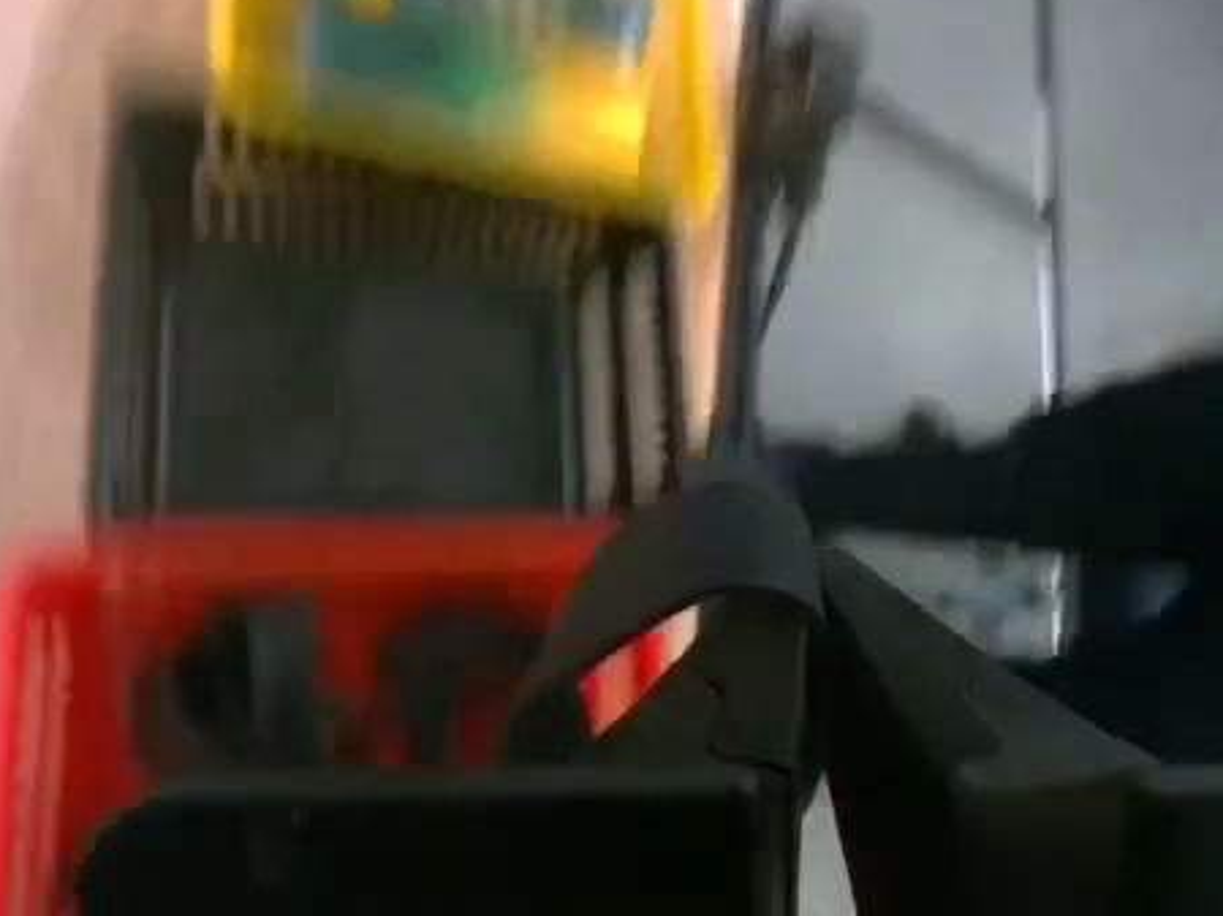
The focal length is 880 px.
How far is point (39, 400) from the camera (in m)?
0.224
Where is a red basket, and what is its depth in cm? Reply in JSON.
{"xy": [107, 604], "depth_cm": 20.4}
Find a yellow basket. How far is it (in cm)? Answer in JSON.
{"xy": [607, 142], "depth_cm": 25.8}
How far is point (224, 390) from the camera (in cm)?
25.0
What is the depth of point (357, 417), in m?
0.271
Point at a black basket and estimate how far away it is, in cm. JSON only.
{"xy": [390, 335], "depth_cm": 28.2}
